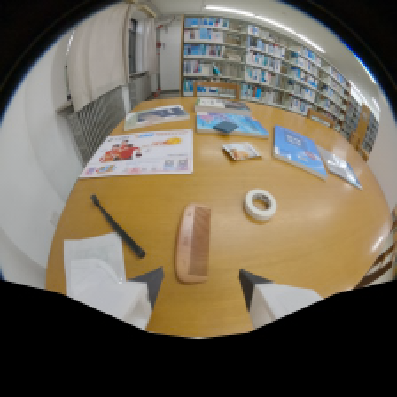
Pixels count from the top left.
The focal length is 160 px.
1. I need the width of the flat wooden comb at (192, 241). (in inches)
1.8 inches.
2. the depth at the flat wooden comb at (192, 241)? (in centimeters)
23.6 centimeters.
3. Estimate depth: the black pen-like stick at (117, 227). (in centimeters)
24.2 centimeters.
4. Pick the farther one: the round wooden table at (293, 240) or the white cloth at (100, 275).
The round wooden table.
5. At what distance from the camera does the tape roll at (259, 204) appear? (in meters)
0.291 meters.
